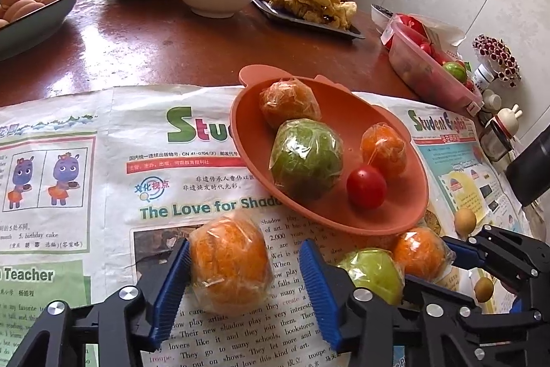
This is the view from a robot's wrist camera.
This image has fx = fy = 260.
Could you tell me the width of the wrapped orange (millimetres)? Tell me briefly.

roughly 32 mm

How far into the scene is the round brown table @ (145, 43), counting from the camera (millimetres)? Answer in a sentence.

That's 226 mm.

